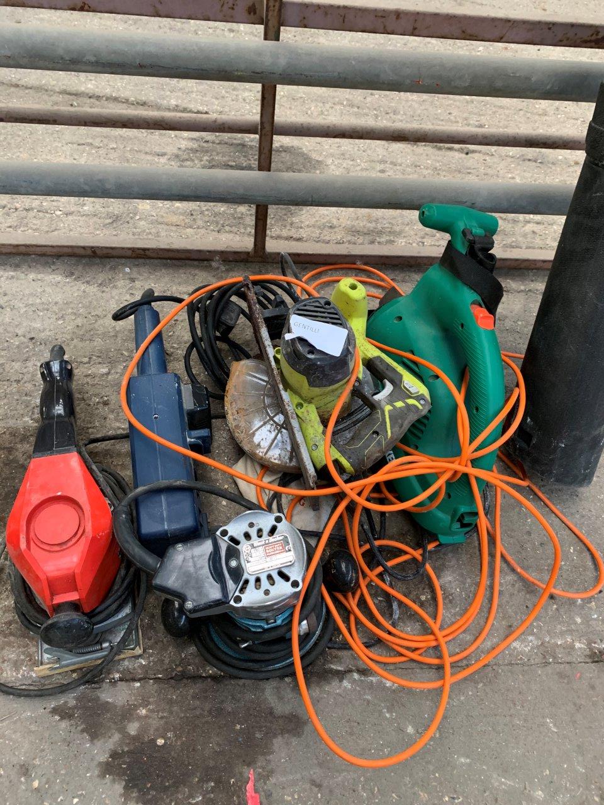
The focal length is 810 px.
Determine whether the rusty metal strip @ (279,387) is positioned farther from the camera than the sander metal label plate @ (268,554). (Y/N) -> Y
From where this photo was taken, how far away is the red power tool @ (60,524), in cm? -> Roughly 82.9 cm from the viewpoint.
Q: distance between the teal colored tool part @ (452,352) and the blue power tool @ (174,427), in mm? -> Best guess: 352 mm.
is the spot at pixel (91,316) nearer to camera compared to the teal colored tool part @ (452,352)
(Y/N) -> N
